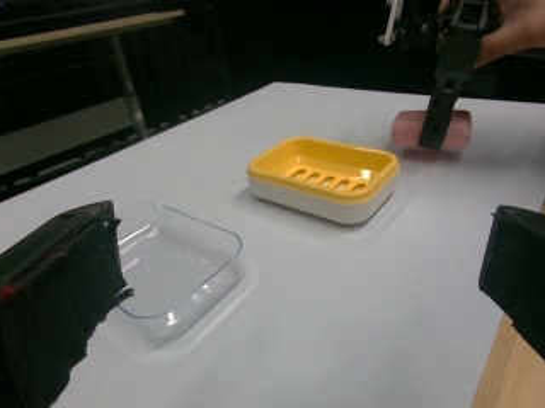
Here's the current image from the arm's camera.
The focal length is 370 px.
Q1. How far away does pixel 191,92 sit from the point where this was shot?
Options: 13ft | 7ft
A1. 7ft

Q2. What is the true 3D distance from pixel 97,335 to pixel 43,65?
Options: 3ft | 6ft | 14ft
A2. 6ft

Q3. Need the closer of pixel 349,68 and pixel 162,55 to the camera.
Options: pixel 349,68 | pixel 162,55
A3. pixel 349,68

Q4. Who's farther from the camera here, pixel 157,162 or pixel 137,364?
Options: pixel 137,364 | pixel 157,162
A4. pixel 157,162

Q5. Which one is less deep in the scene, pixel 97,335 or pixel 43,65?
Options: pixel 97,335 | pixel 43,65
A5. pixel 97,335

